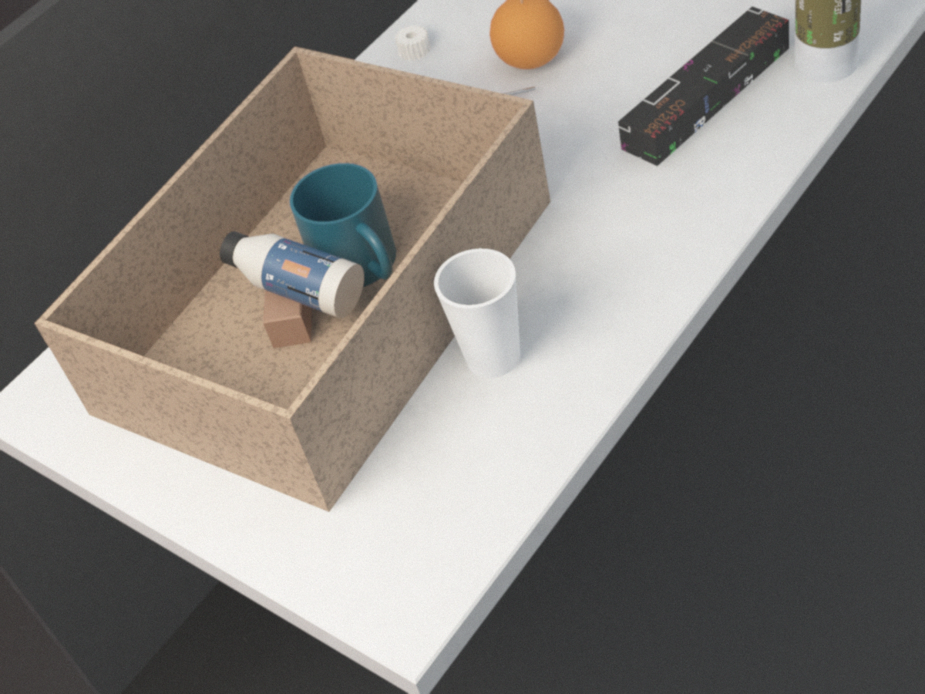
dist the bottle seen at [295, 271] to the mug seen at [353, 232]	0.2 ft
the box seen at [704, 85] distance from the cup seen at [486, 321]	1.2 ft
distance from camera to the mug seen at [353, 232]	4.0 ft
